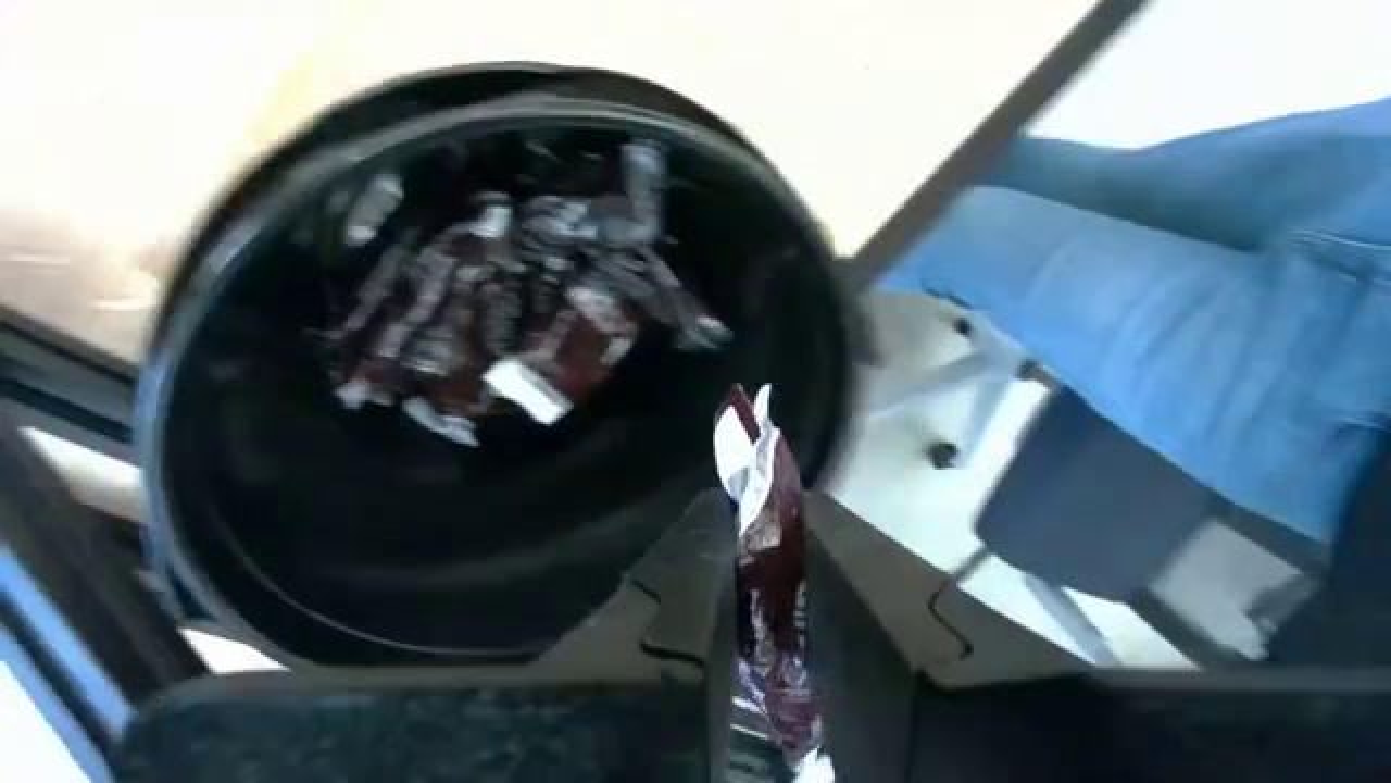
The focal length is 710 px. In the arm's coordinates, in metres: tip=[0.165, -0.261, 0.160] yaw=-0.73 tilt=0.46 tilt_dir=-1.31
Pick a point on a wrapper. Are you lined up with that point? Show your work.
Wrapper: pixel (750, 444)
Going straight down, the gripper lands at: (545, 204)
Offset right in the image ≈ 0.000 m
Offset up in the image ≈ 0.011 m (measured in the arm's xy plane; from this camera angle, the point appears below the landing spot)
Image right, in the arm's axes = (cos(yaw), sin(yaw)) = (cos(-0.73), sin(-0.73)) = (0.745, -0.667)
Image up, in the arm's axes = (-sin(yaw), cos(yaw)) = (0.667, 0.745)
Move = offset right * image right + offset up * image up = 0.000 * (0.745, -0.667) + 0.011 * (0.667, 0.745) = (0.007, 0.008) m
Target = tip + move = (0.165, -0.261) + (0.007, 0.008) = (0.172, -0.253) m
Length of the move = sqrt(0.007^2 + 0.008^2) = 0.011 m
Lined up (within 0.02 m)? 0.011 < 0.02, so yes
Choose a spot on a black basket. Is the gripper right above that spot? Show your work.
Black basket: pixel (264, 547)
Going straight down, the gripper lands at: (545, 204)
Offset right in the image ≈ -0.084 m
Offset up in the image ≈ -0.027 m
Image right, in the arm's axes = (cos(yaw), sin(yaw)) = (cos(-0.73), sin(-0.73)) = (0.745, -0.667)
Image up, in the arm's axes = (-sin(yaw), cos(yaw)) = (0.667, 0.745)
Move = offset right * image right + offset up * image up = -0.084 * (0.745, -0.667) + (-0.027) * (0.667, 0.745) = (-0.081, 0.036) m
Target = tip + move = (0.165, -0.261) + (-0.081, 0.036) = (0.084, -0.225) m
Length of the move = sqrt((-0.081)^2 + 0.036^2) = 0.089 m
Lined up (within 0.02 m)? 0.089 >= 0.02, so no
